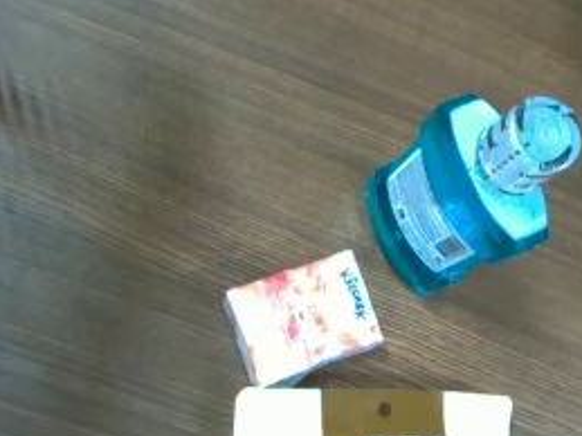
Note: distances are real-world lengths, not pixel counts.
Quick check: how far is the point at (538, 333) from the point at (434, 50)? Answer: Somewhere around 19.4 cm.
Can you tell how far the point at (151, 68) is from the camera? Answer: Its depth is about 43.6 cm.
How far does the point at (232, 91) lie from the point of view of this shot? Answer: Approximately 44.2 cm.
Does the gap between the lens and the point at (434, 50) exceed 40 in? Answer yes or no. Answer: no
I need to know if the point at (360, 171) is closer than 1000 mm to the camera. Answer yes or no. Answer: yes
